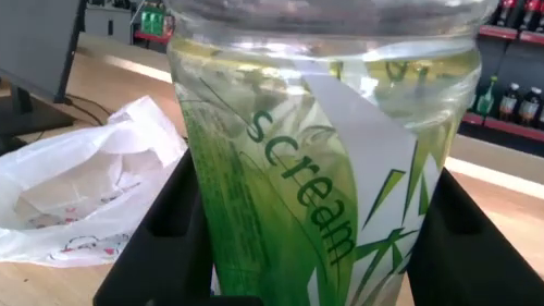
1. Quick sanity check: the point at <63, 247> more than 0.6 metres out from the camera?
No.
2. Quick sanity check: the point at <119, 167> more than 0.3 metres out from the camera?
Yes.
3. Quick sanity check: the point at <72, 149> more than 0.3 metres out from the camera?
Yes.
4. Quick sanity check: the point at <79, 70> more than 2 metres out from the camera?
No.
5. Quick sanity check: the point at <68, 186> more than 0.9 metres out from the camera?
No.
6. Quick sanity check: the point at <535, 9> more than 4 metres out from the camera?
No.
